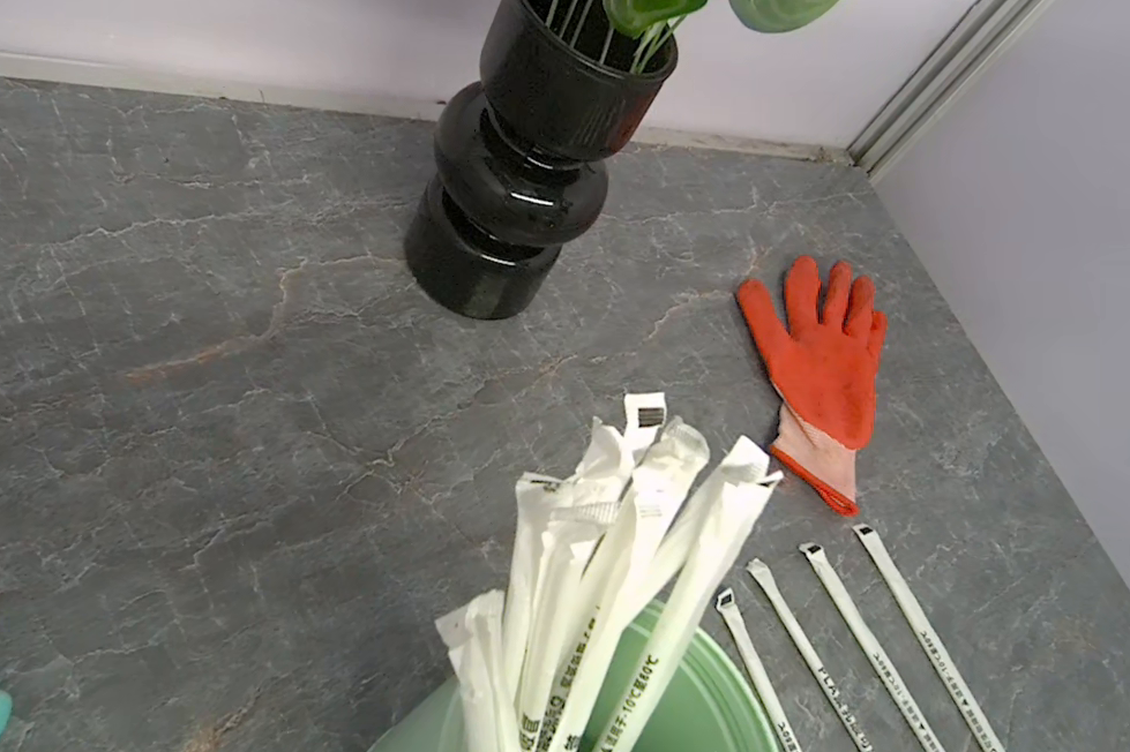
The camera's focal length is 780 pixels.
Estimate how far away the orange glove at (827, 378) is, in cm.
61.2
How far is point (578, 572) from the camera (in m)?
0.188
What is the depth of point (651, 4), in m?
0.279
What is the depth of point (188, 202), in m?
0.447
